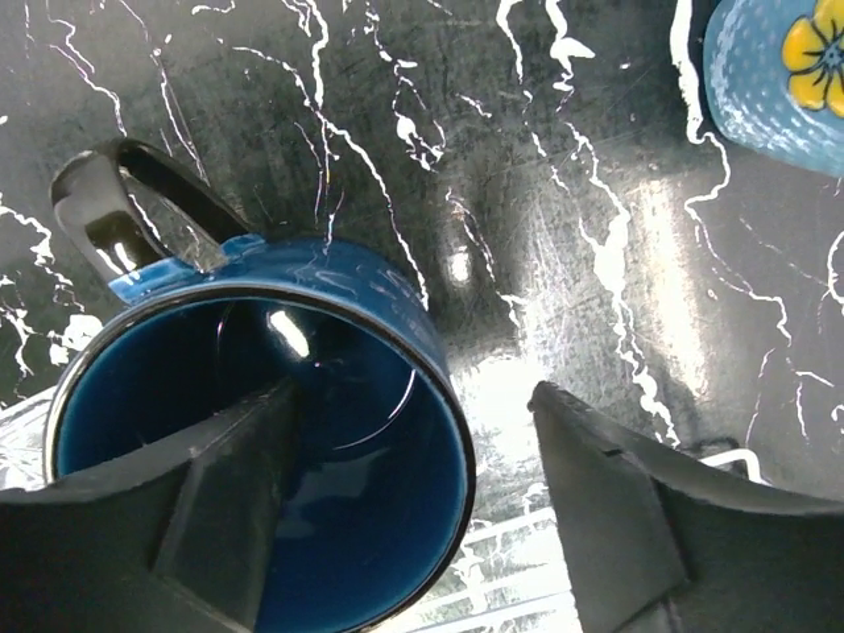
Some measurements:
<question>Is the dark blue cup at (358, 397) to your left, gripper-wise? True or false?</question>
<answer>true</answer>
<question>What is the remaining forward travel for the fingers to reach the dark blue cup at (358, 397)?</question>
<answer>Estimated 1.3 cm.</answer>
